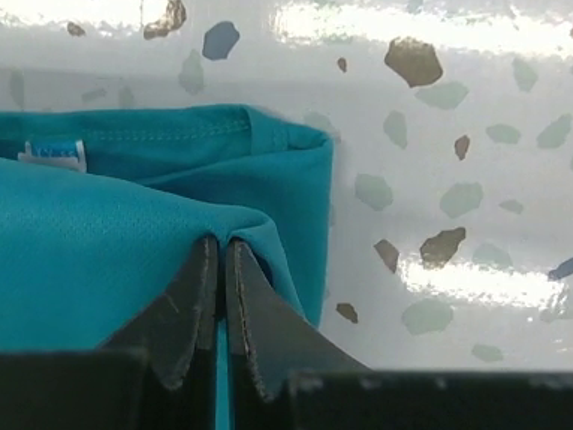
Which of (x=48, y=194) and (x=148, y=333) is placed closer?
(x=148, y=333)

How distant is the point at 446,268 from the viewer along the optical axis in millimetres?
231

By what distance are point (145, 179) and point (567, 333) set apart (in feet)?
0.560

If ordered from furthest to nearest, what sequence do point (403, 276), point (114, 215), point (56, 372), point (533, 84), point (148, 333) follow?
point (403, 276) → point (533, 84) → point (114, 215) → point (148, 333) → point (56, 372)

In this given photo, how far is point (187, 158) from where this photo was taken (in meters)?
0.225

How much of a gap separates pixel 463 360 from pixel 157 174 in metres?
0.139

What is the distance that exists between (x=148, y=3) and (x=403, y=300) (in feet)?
0.491

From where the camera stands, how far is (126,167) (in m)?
0.228

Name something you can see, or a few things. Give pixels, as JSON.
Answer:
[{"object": "label", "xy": [54, 155]}]

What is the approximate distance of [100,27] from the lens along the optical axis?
21.9 centimetres

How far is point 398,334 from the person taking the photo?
0.239 metres

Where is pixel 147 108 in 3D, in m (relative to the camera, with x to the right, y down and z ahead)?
(-0.054, -0.041, 0.225)

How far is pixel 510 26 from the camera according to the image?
8.21 inches

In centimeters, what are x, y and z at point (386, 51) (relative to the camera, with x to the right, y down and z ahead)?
(3.6, -5.9, 21.4)

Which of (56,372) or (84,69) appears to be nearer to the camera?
(56,372)

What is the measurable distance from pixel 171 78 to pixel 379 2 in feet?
0.267

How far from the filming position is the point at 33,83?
22.6 centimetres

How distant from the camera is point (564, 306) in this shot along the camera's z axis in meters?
0.231
